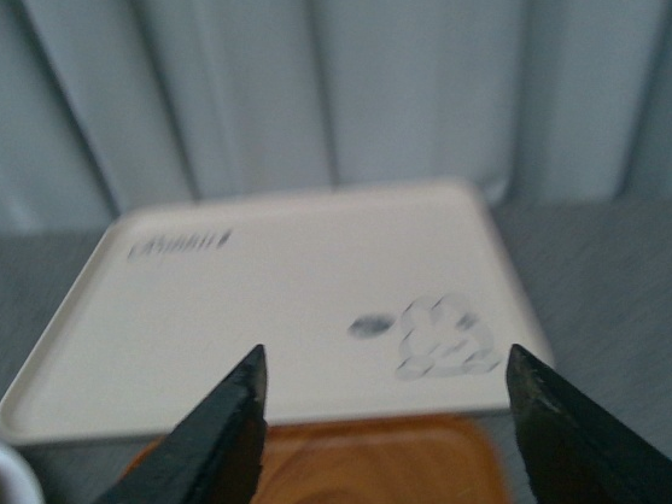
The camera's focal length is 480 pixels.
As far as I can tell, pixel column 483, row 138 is 0.45 m from the camera.
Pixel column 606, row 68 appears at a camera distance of 0.41 m.
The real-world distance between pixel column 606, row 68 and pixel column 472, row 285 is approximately 0.22 m.
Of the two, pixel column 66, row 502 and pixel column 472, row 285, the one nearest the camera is pixel column 66, row 502.
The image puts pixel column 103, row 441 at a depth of 0.33 m.
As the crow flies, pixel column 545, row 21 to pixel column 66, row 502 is 0.50 m.
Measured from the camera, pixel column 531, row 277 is 0.40 m away.
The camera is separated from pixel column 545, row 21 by 0.39 m.
